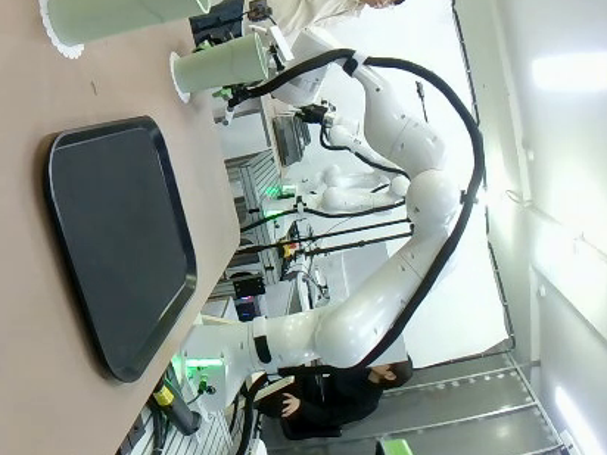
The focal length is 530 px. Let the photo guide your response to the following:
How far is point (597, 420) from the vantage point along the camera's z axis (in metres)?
3.090

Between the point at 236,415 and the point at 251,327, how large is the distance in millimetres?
389

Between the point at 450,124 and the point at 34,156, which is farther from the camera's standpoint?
the point at 450,124

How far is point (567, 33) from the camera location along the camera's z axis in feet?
9.464

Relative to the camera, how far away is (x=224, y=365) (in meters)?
1.052

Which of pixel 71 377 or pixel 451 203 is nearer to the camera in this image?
pixel 71 377

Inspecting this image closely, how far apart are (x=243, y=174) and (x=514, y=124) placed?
2.414 m

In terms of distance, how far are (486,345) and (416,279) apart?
11.126 ft

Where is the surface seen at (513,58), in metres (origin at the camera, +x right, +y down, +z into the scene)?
(1.625, -1.303, 3.760)

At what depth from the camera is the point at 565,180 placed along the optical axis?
3.371m

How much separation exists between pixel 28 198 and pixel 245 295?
2.545m

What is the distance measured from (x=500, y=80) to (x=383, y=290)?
3.375 m

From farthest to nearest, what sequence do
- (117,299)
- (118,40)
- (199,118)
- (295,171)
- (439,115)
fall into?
1. (439,115)
2. (295,171)
3. (199,118)
4. (118,40)
5. (117,299)

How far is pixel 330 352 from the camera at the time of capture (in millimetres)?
1022

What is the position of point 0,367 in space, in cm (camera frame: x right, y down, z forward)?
(-21.7, 9.9, 33.2)

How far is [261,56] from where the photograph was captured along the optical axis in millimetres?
906

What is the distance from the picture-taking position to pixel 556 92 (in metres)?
3.231

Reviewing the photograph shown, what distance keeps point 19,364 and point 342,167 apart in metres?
2.626

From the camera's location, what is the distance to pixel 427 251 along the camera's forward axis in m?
1.054

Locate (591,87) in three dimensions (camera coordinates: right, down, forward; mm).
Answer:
(1714, -841, 2781)

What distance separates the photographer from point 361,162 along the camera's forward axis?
282.0 cm

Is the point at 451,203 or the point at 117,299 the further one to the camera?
the point at 451,203

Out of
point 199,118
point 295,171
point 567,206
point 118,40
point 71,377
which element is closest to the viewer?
point 71,377
